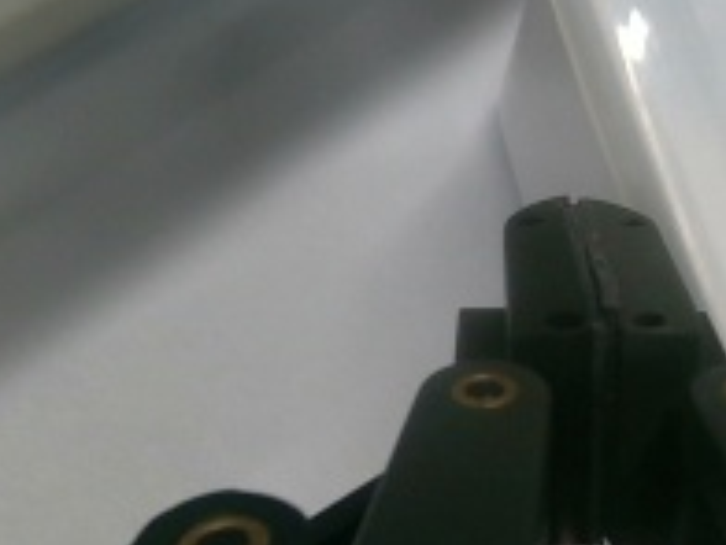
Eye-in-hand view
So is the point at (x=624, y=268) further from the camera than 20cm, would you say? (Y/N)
N

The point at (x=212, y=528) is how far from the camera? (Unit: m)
0.066m

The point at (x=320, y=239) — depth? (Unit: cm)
15.4cm

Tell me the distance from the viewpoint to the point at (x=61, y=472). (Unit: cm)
13.8cm

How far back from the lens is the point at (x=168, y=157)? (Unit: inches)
6.2in

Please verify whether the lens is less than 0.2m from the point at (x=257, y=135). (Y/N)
Y

